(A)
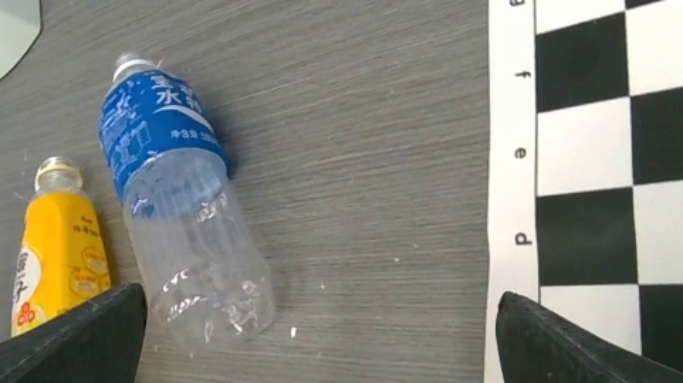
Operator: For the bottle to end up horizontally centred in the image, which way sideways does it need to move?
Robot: Right.
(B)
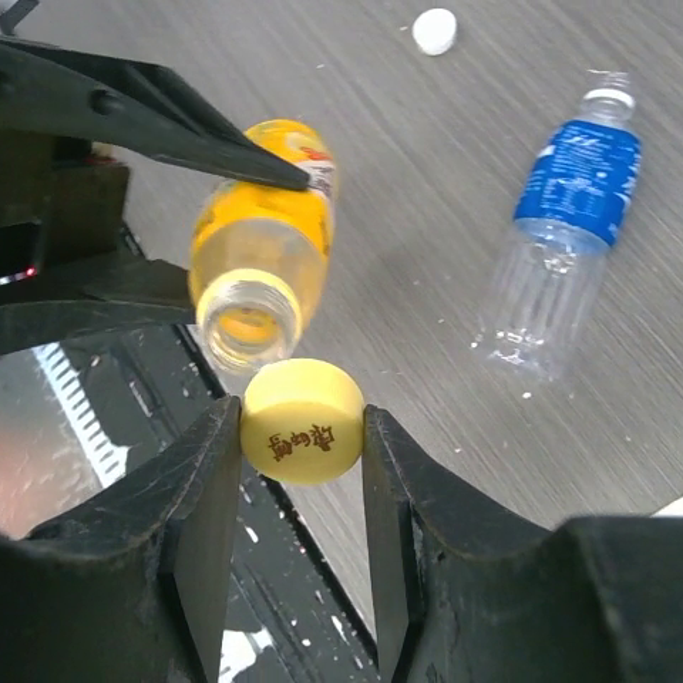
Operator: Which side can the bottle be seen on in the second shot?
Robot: Right.
